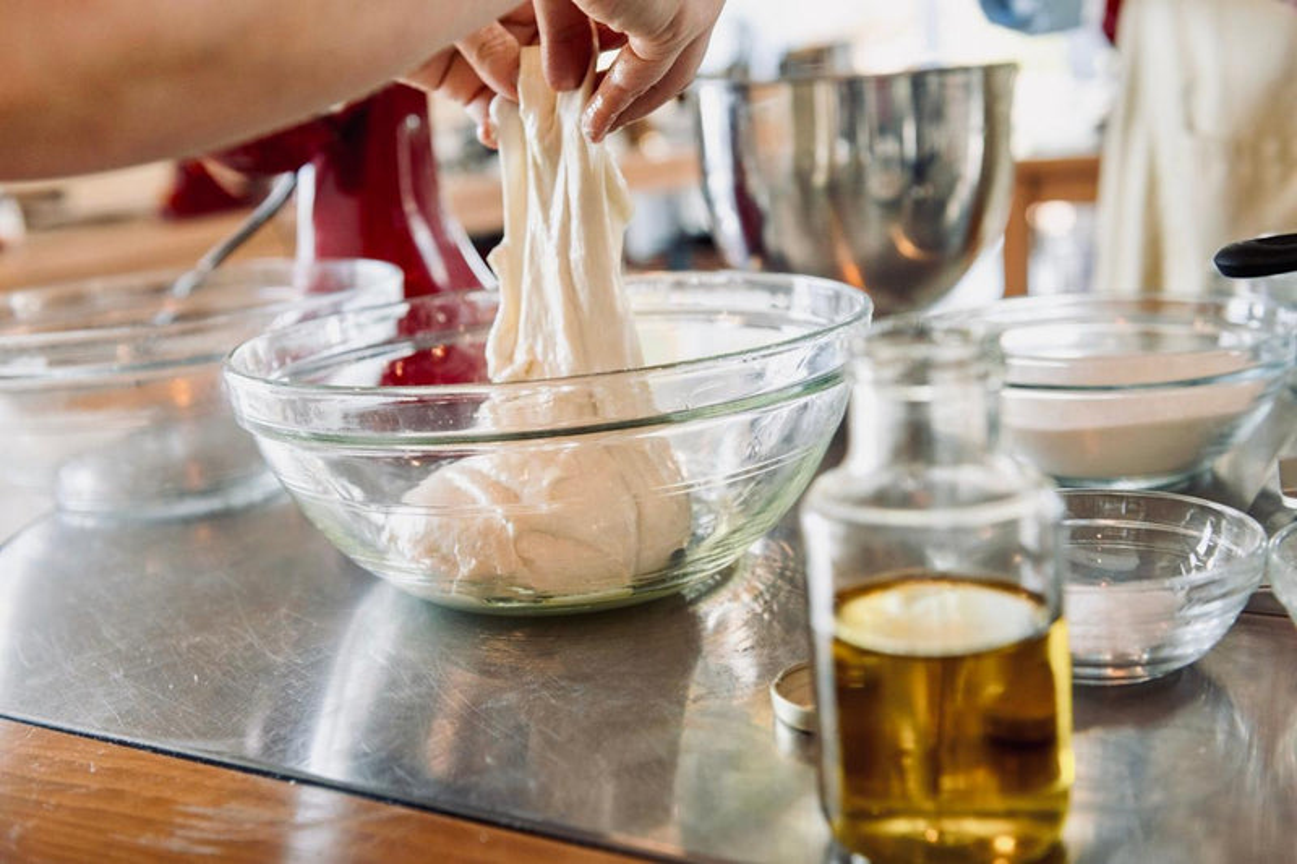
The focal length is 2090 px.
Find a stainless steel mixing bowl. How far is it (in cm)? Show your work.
Pixel: (861, 174)
Edges: (702, 171), (1010, 177)
Apparent size = √((1010 - 702)² + (177 - 171)²) = 308 px
Real size ≈ 20.5 cm
Depth = focal length × real size / apparent size = 2090 × 20.5 / 308 = 139.1 cm
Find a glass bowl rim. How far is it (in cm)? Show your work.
Pixel: (535, 388)
Edges: (234, 402), (871, 315)
Apparent size = √((871 - 234)² + (402 - 315)²) = 643 px
Real size ≈ 28.3 cm
Depth = focal length × real size / apparent size = 2090 × 28.3 / 643 = 92.0 cm
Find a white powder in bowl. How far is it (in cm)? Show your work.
Pixel: (1125, 414)
Edges: (1005, 423), (1255, 401)
Apparent size = √((1255 - 1005)² + (423 - 401)²) = 251 px
Real size ≈ 12.4 cm
Depth = focal length × real size / apparent size = 2090 × 12.4 / 251 = 103.3 cm
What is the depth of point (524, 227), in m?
1.019
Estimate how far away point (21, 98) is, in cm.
74.8
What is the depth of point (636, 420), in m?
0.897
